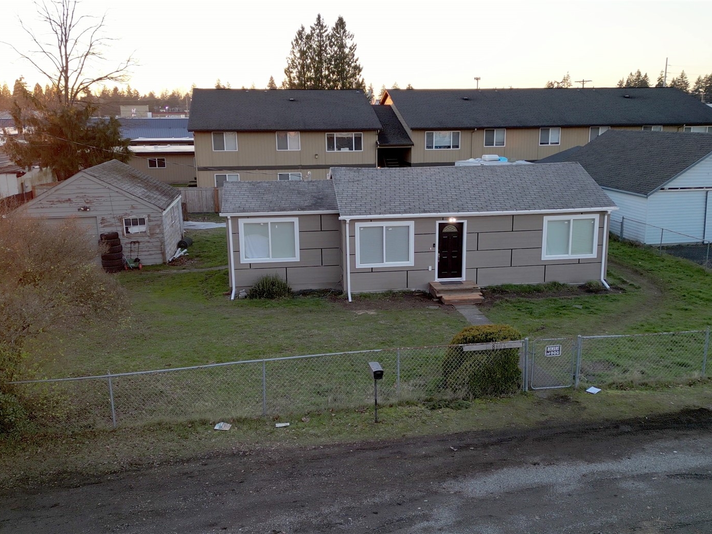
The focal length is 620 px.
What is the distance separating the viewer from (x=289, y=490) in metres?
8.59

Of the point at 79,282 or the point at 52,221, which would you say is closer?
the point at 79,282

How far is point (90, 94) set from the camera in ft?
126

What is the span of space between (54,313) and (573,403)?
9.33 m

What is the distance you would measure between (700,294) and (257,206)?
44.8 ft

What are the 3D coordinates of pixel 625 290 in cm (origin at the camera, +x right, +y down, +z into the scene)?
(848, 74, 1908)

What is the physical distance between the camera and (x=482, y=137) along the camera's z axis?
40.3 m

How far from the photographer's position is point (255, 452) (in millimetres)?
9677

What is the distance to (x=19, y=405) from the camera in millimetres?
10161

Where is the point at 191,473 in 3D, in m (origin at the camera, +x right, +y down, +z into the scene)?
(-2.38, 3.00, 9.10)

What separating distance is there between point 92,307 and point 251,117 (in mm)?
22740

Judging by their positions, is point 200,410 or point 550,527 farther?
point 200,410

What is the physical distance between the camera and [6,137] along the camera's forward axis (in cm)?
3133

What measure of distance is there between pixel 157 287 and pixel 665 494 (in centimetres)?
1684

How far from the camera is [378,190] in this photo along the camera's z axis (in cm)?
1925

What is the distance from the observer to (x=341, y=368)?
12797 millimetres

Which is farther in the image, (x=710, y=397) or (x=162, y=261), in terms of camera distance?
(x=162, y=261)

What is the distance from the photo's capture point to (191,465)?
9315 millimetres

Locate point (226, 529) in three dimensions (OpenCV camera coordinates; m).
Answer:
(-1.60, 3.25, 7.76)

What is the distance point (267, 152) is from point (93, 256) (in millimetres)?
16642

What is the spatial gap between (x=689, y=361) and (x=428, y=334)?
5.79m

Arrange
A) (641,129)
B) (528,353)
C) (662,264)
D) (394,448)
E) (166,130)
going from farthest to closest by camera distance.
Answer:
1. (166,130)
2. (641,129)
3. (662,264)
4. (528,353)
5. (394,448)

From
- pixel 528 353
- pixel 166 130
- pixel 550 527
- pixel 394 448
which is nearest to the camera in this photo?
pixel 550 527
